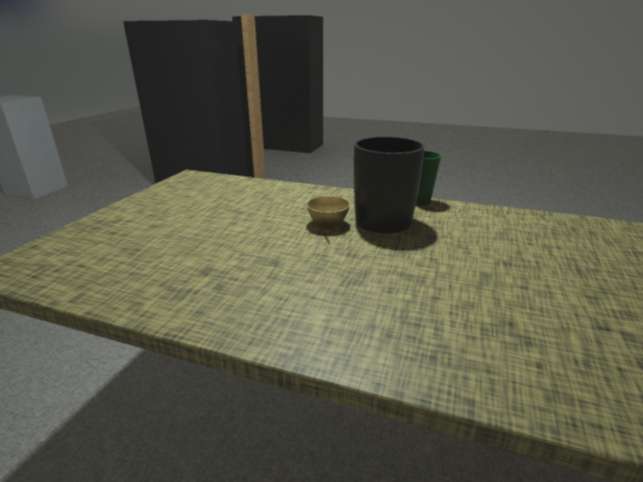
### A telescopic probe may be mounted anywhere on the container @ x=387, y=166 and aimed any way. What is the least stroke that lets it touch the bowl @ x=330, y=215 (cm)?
1.0 centimetres.

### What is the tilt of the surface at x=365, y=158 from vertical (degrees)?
0°.

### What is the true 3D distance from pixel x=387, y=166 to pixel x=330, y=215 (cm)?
13.7 centimetres.

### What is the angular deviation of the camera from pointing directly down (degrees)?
63°.

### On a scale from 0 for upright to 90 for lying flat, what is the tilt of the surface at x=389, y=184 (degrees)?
2°.

